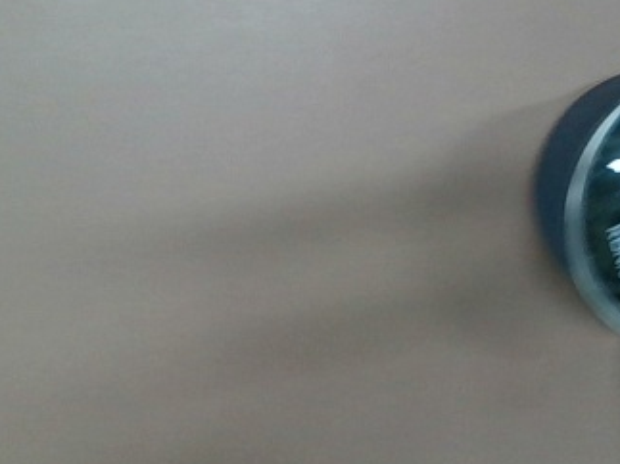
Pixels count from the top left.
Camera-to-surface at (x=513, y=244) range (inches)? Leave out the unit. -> 19.5
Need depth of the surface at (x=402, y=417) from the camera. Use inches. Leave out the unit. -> 20.5
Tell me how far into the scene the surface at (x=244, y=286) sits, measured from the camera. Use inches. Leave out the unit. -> 19.7
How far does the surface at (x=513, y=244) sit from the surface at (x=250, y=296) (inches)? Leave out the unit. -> 7.1
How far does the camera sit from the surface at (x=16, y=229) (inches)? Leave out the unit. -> 19.3
